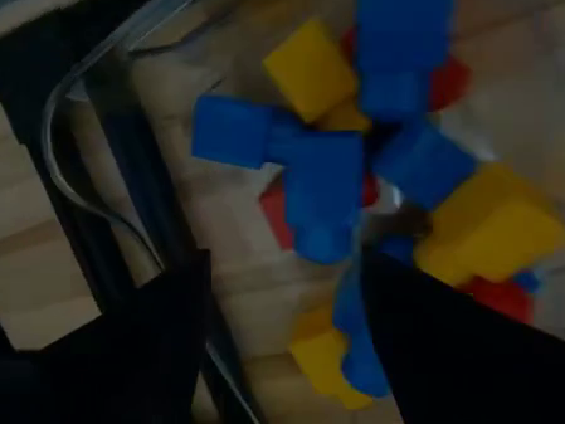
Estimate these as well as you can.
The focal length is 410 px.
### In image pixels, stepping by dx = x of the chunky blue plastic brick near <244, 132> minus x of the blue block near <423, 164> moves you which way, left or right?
Left.

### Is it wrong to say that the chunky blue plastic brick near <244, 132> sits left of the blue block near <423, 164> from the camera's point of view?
No.

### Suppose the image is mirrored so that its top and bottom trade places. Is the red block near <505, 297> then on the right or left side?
Right.

